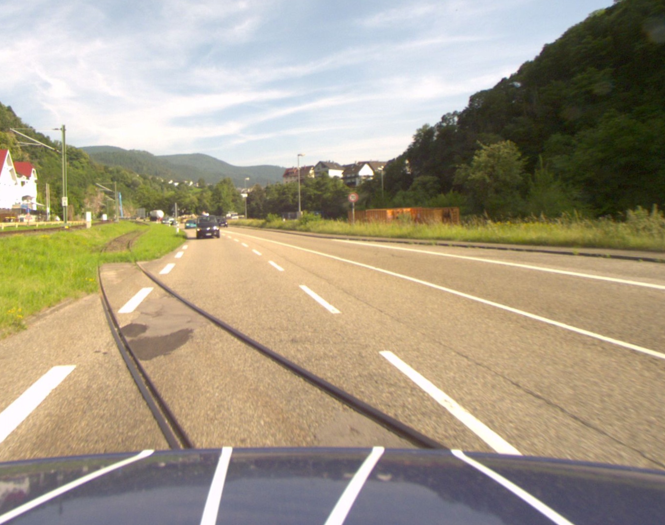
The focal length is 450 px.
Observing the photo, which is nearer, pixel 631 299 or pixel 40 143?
pixel 631 299

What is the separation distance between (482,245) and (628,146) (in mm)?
79570

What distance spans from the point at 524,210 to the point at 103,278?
1642 inches

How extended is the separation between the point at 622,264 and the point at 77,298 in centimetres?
1351

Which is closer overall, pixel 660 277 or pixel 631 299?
pixel 631 299

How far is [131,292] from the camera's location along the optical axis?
10057 millimetres

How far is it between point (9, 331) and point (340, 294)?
600 centimetres

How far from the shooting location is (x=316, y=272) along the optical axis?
12951 mm

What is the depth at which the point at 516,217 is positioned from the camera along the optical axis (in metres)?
43.3

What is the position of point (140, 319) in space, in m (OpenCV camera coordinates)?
(-3.32, 1.00, 7.27)

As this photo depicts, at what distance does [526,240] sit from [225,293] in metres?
12.6

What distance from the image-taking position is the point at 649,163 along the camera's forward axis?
85581 mm

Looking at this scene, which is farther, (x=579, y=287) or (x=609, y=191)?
(x=609, y=191)

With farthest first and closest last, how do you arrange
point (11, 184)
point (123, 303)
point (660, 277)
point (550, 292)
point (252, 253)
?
point (11, 184) > point (252, 253) > point (660, 277) > point (550, 292) > point (123, 303)

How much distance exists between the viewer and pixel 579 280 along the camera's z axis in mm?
10818

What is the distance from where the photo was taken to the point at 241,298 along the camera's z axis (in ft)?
31.1

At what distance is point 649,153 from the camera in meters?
87.8

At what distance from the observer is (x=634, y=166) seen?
299 feet

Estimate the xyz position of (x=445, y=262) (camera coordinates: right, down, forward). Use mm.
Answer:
(3167, -61, 14750)

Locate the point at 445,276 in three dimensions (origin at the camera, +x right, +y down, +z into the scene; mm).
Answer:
(2505, 282, 11717)

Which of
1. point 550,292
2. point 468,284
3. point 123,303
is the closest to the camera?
point 123,303

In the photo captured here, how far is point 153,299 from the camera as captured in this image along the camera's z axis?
9.21 meters

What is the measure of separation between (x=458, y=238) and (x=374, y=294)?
13.1 m
